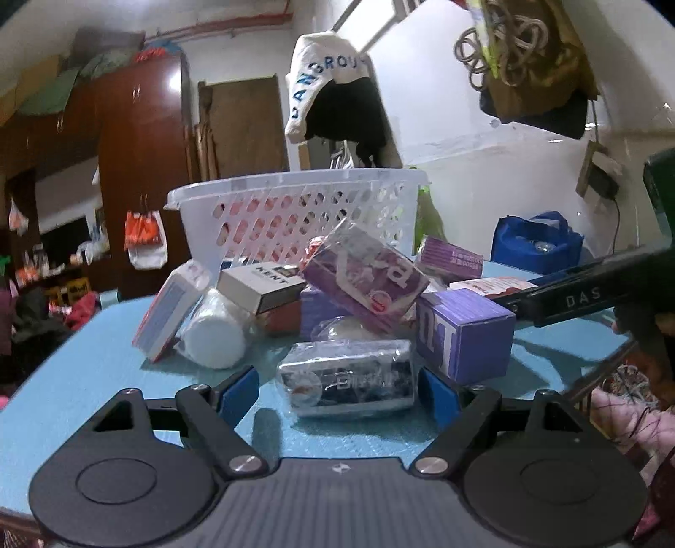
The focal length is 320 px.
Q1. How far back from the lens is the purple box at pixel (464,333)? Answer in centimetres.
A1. 15.2 centimetres

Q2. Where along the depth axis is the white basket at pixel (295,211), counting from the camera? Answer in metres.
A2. 0.297 metres

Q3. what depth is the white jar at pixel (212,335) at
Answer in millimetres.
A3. 190 millimetres

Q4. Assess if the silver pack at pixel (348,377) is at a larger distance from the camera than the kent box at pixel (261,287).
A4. no

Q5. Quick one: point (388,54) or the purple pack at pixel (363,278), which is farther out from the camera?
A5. point (388,54)

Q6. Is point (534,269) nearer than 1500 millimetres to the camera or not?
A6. yes

